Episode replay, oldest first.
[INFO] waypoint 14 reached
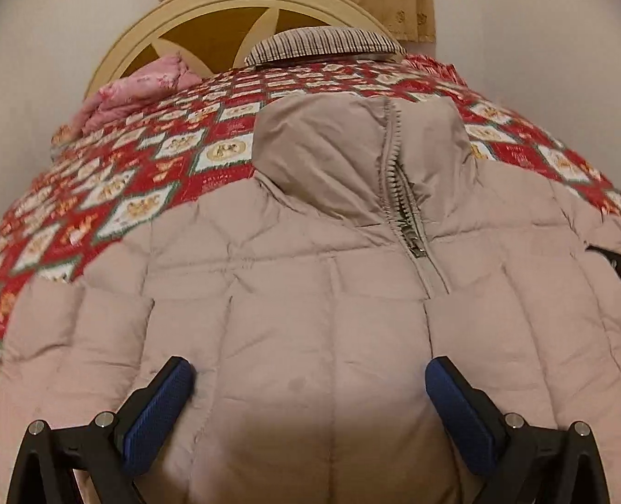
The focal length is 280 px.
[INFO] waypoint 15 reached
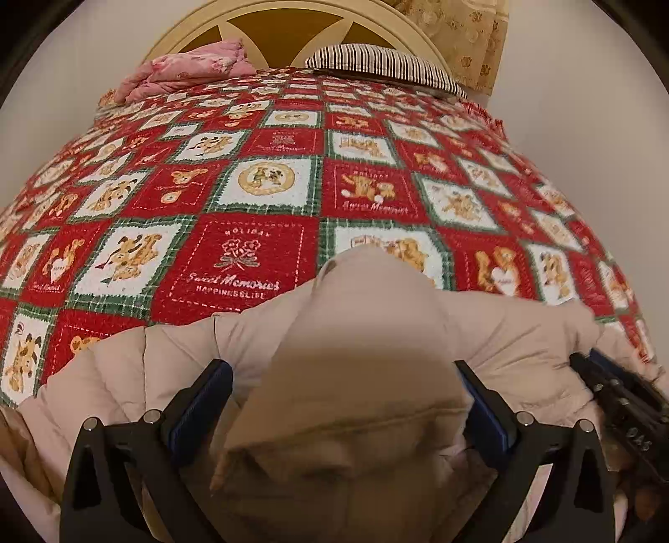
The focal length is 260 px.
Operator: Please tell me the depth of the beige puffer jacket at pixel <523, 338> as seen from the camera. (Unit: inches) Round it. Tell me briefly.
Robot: 4 in, roughly.
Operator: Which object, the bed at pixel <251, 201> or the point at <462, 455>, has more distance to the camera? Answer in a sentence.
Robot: The bed at pixel <251, 201> is further.
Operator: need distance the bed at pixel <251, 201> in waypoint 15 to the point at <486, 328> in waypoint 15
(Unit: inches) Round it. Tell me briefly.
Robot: Approximately 7 in.
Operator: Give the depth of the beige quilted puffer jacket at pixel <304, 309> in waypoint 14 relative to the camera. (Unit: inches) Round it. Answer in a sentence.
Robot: The depth is 5 in.
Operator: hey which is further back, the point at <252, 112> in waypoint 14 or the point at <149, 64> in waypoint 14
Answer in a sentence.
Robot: The point at <149, 64> in waypoint 14 is farther.
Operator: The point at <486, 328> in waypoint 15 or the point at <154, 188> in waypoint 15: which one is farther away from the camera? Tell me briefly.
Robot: The point at <154, 188> in waypoint 15.
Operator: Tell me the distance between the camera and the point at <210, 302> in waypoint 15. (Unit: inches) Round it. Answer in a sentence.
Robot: That's 5 in.
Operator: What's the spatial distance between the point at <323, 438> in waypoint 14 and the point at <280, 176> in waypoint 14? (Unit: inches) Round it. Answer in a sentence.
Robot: They're about 7 in apart.
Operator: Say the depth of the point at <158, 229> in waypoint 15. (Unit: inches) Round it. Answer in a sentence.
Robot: I'd say 6 in.
